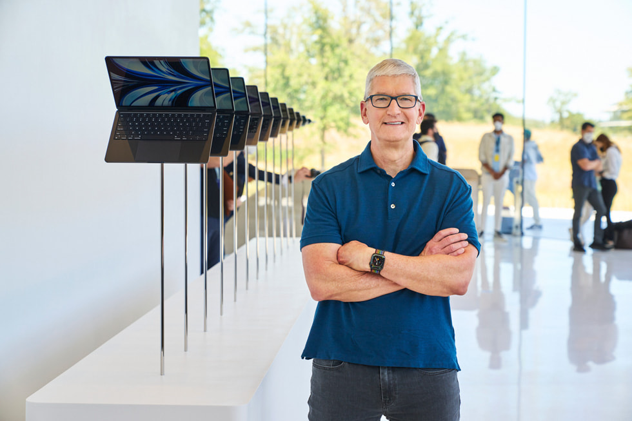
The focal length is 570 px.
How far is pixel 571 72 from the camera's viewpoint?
9.09m

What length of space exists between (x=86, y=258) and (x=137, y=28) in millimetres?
1398

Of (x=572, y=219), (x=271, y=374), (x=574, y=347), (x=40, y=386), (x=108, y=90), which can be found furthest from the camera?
(x=572, y=219)

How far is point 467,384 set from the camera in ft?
10.5

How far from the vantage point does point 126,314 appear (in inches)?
124

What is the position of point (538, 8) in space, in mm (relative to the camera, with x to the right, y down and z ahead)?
(3558, -3234, 9172)

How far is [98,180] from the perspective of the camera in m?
2.75

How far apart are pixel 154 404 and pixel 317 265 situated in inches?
22.7

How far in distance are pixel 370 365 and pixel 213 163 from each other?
263 cm

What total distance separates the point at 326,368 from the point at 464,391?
6.13 feet

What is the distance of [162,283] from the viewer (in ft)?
5.64

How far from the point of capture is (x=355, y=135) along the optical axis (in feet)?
30.3

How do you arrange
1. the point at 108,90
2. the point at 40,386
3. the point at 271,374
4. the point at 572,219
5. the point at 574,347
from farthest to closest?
the point at 572,219 > the point at 574,347 > the point at 108,90 > the point at 40,386 > the point at 271,374

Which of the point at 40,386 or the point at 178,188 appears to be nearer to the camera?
the point at 40,386

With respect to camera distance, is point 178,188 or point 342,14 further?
point 342,14

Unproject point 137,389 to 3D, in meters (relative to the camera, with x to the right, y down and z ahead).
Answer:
(-0.51, 0.52, 1.65)

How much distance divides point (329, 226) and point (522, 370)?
2.40m

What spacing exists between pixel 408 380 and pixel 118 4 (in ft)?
8.13

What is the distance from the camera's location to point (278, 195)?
845 centimetres

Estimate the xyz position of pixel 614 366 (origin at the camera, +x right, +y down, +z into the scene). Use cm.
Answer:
(182, 95, 349)

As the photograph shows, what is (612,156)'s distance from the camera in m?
8.04

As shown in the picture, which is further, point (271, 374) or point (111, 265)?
point (111, 265)

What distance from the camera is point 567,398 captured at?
9.83 ft
